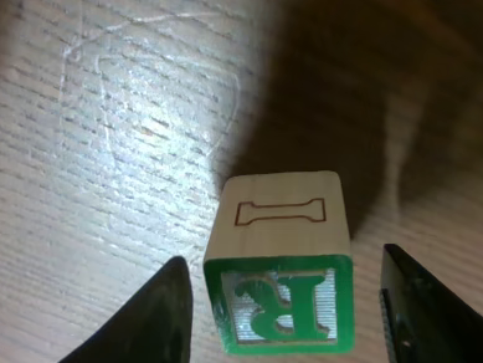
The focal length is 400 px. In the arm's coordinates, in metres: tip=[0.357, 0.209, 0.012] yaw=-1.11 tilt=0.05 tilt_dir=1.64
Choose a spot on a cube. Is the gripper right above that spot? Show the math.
Cube: at (276, 259)
Where the gripper would land: (273, 285)
Offset right in the image ≈ 0.001 m
Offset up in the image ≈ 0.016 m
Image right, in the arm's axes = (cos(yaw), sin(yaw)) = (cos(-1.11), sin(-1.11)) = (0.445, -0.896)
Image up, in the arm's axes = (-sin(yaw), cos(yaw)) = (0.896, 0.445)
Move = offset right × image right + offset up × image up = 0.001 × (0.445, -0.896) + 0.016 × (0.896, 0.445) = (0.015, 0.006) m
Goal = tip + move = (0.357, 0.209) + (0.015, 0.006) = (0.372, 0.215) m
Distance to move = √(0.015² + 0.006²) = 0.016 m
Lined up (within 0.02 m)? 0.016 < 0.02, so yes
